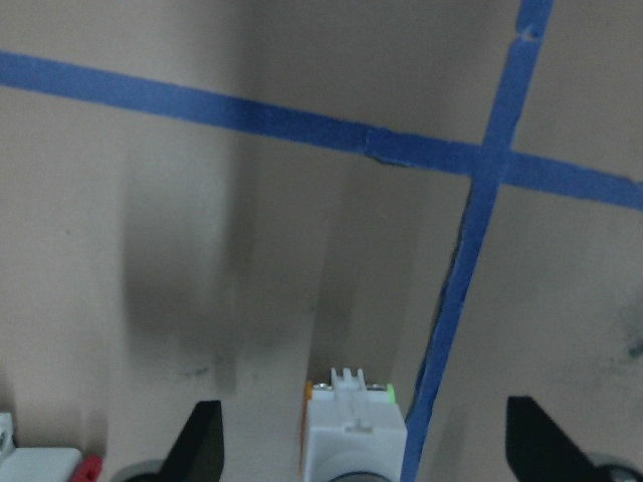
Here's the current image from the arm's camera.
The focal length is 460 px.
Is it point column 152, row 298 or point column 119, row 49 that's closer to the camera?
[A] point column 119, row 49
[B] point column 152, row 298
[A]
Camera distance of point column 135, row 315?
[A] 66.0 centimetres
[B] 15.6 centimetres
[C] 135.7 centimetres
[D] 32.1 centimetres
[B]
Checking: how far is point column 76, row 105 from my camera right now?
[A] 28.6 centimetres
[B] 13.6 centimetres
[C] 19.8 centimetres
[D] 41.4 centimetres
[B]
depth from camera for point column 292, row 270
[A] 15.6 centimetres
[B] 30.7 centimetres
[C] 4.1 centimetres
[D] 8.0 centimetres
[A]
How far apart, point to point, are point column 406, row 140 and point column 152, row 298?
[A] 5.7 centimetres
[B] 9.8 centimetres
[B]
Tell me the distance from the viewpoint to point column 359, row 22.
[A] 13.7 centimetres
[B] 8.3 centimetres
[A]
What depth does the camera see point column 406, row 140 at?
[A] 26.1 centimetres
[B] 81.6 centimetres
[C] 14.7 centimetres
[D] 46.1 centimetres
[C]
